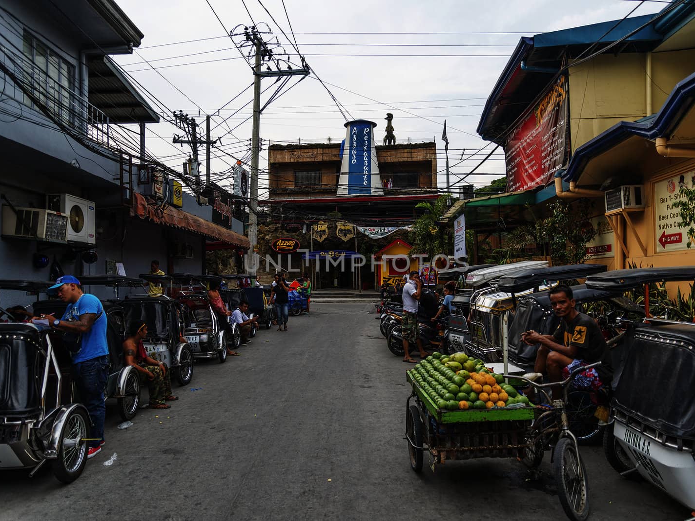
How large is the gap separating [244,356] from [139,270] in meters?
5.94

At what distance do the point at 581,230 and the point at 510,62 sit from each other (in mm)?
4921

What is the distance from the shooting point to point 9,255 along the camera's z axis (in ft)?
33.8

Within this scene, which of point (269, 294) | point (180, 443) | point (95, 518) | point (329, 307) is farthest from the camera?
point (329, 307)

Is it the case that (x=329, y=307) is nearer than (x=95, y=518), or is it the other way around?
(x=95, y=518)

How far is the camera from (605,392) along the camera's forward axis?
5.52 m

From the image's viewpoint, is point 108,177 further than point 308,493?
Yes

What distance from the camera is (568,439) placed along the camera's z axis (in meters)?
3.97

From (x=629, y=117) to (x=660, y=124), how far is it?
18.3 feet

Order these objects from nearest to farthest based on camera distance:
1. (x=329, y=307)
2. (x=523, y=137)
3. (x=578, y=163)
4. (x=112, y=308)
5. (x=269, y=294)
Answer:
(x=112, y=308) < (x=578, y=163) < (x=523, y=137) < (x=269, y=294) < (x=329, y=307)

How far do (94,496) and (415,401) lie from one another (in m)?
3.14

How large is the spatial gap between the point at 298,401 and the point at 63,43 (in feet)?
34.7

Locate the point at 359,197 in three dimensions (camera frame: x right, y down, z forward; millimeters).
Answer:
(878, -4571, 36429)

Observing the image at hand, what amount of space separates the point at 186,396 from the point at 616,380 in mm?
6512

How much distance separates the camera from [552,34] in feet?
39.0

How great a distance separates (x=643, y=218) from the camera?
10347mm

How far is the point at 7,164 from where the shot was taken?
10.1m

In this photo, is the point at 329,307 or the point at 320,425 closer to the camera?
the point at 320,425

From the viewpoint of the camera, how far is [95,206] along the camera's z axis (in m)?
12.7

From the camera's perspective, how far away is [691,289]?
8.51 metres

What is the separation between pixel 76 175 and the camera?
11523 millimetres

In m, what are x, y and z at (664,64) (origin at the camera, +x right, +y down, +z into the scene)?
(7.64, -4.73, 11.91)

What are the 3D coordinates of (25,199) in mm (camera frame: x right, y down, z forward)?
(-6880, -1306, 10767)
